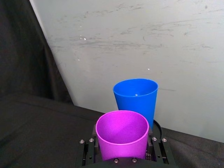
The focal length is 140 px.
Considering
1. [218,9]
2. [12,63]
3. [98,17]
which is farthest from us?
[12,63]

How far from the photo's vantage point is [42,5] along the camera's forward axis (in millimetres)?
735

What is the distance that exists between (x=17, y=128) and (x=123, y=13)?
0.552 metres

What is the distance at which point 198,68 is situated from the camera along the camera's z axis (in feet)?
1.582

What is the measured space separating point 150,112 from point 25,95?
643 mm

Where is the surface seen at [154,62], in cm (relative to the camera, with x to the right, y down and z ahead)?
(17.5, -8.7, 55.9)

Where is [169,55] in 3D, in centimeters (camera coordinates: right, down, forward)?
(21.6, -10.8, 51.4)

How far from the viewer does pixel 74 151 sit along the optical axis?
0.330 metres

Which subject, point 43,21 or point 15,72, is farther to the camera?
point 43,21

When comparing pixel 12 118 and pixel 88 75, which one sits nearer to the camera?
pixel 12 118

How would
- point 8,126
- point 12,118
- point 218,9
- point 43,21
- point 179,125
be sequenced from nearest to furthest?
point 218,9 → point 8,126 → point 12,118 → point 179,125 → point 43,21

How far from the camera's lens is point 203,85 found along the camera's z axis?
0.501m

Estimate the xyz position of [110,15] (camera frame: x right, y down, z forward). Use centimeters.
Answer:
(-0.4, -28.0, 56.2)

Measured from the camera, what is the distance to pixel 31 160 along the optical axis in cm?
32.7

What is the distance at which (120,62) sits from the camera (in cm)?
64.6

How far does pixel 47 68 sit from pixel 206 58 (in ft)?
2.607

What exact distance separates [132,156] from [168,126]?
2.093ft

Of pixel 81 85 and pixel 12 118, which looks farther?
pixel 81 85

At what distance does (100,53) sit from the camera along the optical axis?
26.80 inches

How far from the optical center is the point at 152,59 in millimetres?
557

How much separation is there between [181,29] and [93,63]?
446mm

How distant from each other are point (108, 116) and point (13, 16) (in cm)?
79.1

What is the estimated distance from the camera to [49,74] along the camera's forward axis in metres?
0.844
